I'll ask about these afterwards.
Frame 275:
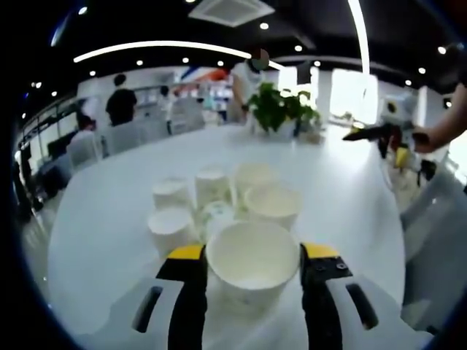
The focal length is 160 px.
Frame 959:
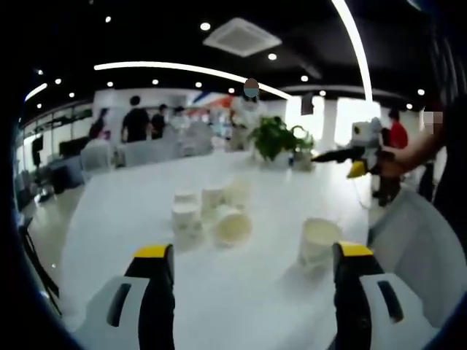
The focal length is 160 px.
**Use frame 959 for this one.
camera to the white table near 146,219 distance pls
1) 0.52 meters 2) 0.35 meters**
2)

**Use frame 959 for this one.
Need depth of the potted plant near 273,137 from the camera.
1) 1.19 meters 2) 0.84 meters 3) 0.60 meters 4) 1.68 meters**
2)

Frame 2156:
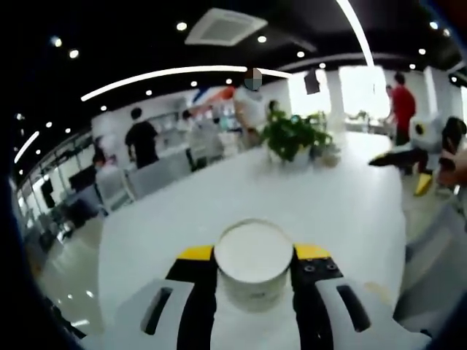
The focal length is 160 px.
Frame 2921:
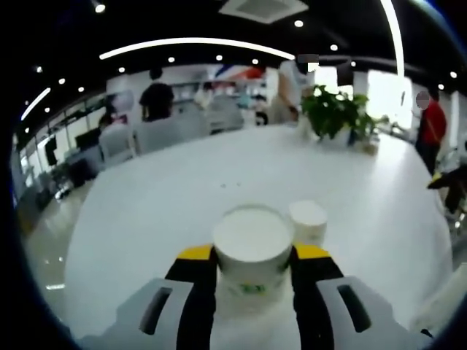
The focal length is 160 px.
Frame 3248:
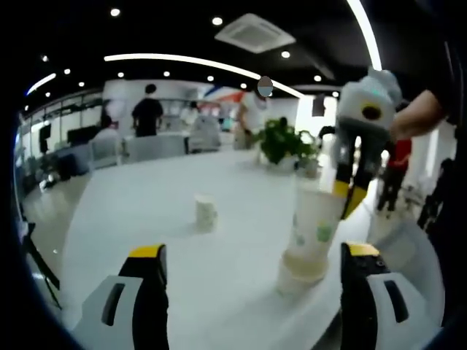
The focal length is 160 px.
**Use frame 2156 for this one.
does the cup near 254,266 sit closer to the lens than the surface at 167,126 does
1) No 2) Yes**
2)

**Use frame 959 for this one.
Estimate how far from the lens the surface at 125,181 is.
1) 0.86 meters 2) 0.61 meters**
2)

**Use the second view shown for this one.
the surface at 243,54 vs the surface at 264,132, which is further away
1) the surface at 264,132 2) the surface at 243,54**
2)

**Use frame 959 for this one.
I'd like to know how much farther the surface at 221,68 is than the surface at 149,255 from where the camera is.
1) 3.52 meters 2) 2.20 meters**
1)

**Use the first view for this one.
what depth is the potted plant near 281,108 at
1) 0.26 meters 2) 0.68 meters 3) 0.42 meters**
2)

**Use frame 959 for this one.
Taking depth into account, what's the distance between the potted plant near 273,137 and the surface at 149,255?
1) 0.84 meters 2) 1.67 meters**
1)

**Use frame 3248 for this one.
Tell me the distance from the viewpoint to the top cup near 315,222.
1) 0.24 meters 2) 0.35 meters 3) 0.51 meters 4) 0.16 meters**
4)

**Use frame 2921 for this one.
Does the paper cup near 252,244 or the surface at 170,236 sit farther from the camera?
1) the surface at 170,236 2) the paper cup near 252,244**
1)

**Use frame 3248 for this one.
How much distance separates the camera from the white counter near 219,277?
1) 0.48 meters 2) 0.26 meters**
2)

